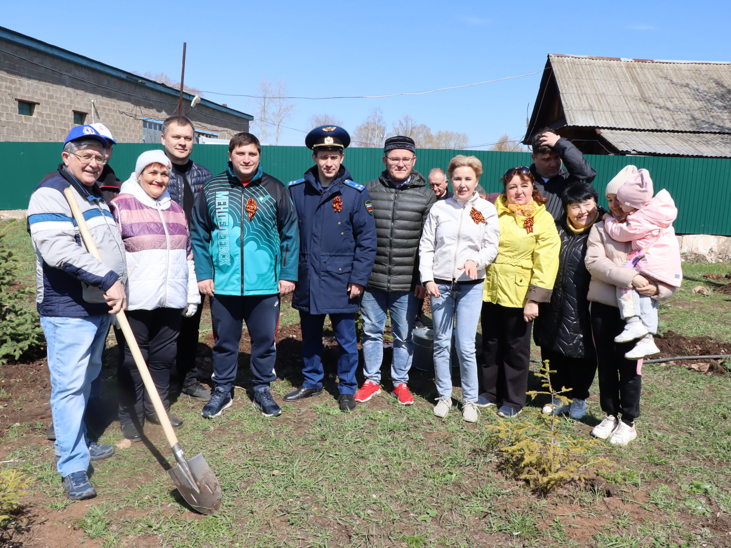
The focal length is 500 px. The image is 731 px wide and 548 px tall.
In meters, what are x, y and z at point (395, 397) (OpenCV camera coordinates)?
(0.25, 1.06, 4.30)

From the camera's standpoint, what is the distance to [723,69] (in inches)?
683

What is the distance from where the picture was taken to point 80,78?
18.0 m

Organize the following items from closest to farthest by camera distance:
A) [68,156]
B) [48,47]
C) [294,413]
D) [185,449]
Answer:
[68,156] < [185,449] < [294,413] < [48,47]

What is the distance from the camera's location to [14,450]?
3326mm

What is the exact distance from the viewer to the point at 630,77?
16859 millimetres

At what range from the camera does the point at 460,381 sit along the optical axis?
172 inches

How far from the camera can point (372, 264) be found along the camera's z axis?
397 cm

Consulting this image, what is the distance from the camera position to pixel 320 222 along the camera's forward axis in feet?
12.9

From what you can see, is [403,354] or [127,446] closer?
[127,446]

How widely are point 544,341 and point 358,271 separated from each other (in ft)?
5.02

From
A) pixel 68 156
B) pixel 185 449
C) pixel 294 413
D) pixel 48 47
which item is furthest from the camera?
pixel 48 47

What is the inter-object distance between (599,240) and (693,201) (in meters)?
11.5

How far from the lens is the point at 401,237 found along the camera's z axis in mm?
4012

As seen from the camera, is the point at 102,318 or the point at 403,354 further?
the point at 403,354

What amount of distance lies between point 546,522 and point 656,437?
151 cm

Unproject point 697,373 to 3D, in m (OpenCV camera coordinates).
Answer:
(3.28, 0.99, 4.93)

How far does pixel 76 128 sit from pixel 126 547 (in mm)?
2168

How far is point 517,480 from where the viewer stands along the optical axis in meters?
3.06

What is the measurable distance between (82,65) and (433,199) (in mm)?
18801

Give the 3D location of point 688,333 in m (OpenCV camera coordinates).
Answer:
(4.05, 0.75, 6.25)

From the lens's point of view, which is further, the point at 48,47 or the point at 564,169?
the point at 48,47

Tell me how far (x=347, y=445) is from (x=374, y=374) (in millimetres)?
926
